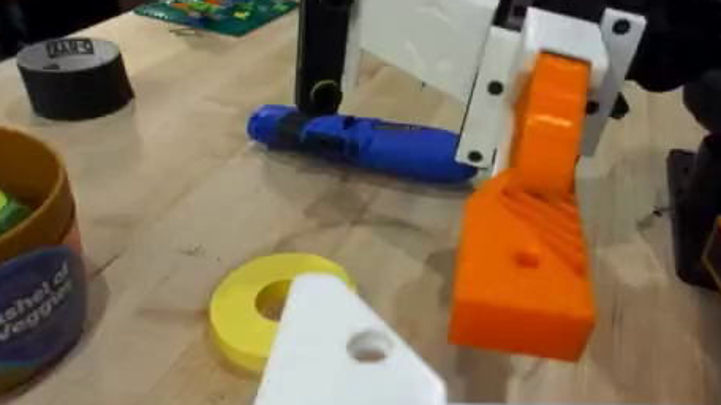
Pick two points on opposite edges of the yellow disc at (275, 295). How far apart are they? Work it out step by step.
Real size ~ 8.7 cm
Opposite edges: (217, 348), (318, 257)
Size in pixels = sqrt((318 - 217)**2 + (348 - 257)**2) = 136 px
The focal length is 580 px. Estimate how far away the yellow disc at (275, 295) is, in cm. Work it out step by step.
Distance = focal length * real size / size in pixels = 580 * 8.7 / 136 = 37.1 cm
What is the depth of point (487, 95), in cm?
29.2
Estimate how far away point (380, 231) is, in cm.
44.3
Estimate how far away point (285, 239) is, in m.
0.43
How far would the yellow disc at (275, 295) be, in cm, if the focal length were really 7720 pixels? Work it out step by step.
Distance = focal length * real size / size in pixels = 7720 * 8.7 / 136 = 493.9 cm
